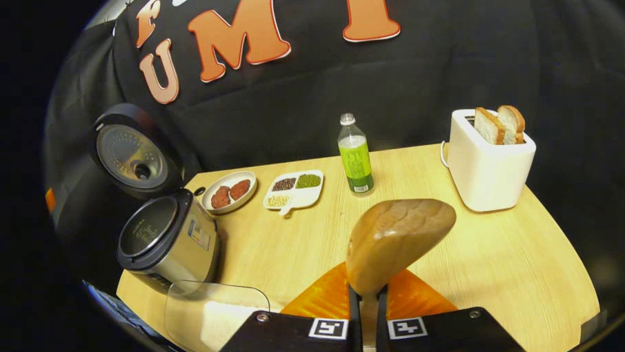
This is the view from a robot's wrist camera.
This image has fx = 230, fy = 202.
Find a divided tray. Give the pixel, then the depth in metres.

294,189, 0.590 m

distance from camera to point 381,141? (in metres)

0.682 m

Please estimate how far point 433,72 lies from point 424,119. (in metres)

0.175 m

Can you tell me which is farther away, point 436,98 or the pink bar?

I can't find the pink bar in this picture.

Point to the round plate, then give the depth in metres.

230,191, 0.678 m

